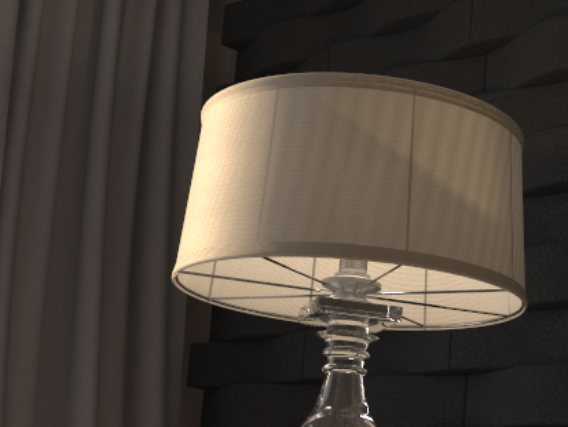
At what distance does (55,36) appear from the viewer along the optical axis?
2.68m

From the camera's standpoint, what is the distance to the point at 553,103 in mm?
2069

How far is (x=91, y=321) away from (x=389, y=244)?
1.26 meters

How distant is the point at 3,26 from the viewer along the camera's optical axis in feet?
8.30

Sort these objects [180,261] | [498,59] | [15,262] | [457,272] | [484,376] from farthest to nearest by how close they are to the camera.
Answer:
1. [15,262]
2. [498,59]
3. [484,376]
4. [180,261]
5. [457,272]

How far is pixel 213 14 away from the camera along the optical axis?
3.10m

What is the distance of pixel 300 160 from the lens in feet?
4.66

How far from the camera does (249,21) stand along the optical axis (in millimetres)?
2833

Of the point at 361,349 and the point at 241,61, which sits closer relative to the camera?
the point at 361,349

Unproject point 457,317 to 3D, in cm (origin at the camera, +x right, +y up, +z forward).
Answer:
(25, -15, 174)

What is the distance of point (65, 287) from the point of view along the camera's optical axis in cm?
262

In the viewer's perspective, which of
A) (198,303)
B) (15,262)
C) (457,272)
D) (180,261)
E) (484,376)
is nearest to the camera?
(457,272)

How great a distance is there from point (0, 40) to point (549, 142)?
1.15 m

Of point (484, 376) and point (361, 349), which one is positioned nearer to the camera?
point (361, 349)

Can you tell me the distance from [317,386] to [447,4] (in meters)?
0.78

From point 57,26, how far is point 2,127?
31cm

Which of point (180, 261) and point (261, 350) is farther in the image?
point (261, 350)

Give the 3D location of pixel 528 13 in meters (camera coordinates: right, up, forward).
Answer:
(0.43, 0.35, 2.15)

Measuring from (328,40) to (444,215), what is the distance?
49.9 inches

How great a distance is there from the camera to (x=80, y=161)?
8.88ft

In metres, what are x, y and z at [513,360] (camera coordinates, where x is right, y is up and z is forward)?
(0.38, -0.24, 1.99)

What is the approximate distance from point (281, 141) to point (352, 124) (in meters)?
0.09

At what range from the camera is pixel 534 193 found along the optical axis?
2038 mm
